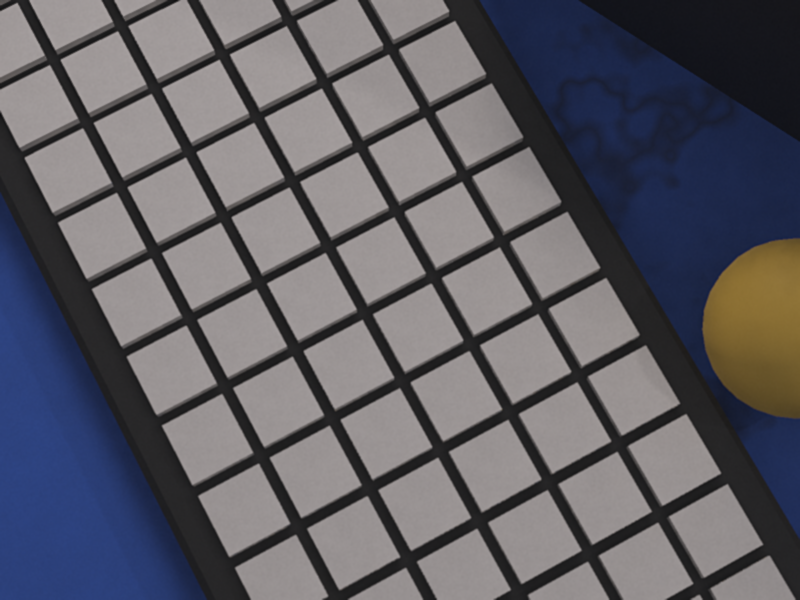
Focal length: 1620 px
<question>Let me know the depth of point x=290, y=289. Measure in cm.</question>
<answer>39.3 cm</answer>
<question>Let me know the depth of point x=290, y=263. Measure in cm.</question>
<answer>39.8 cm</answer>
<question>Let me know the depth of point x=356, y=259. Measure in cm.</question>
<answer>39.5 cm</answer>
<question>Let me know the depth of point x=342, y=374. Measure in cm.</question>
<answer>38.8 cm</answer>
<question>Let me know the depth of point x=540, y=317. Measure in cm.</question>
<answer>39.5 cm</answer>
